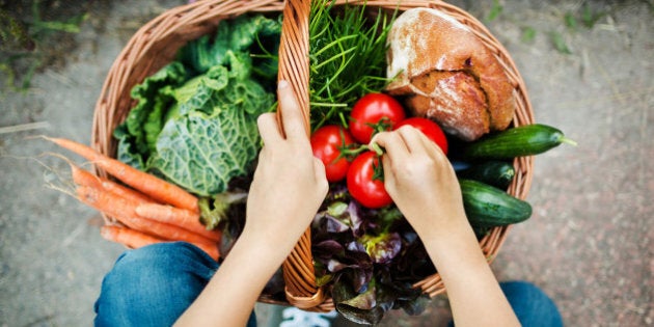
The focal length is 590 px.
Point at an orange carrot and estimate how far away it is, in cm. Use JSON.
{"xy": [134, 176], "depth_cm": 66.0}
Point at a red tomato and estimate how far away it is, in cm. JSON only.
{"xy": [331, 150], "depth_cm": 62.9}
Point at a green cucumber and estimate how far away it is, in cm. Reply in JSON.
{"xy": [517, 142], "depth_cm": 59.6}
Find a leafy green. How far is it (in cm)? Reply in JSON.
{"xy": [206, 108], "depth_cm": 65.8}
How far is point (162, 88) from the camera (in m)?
0.680
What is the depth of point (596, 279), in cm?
80.2
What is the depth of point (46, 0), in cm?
80.7
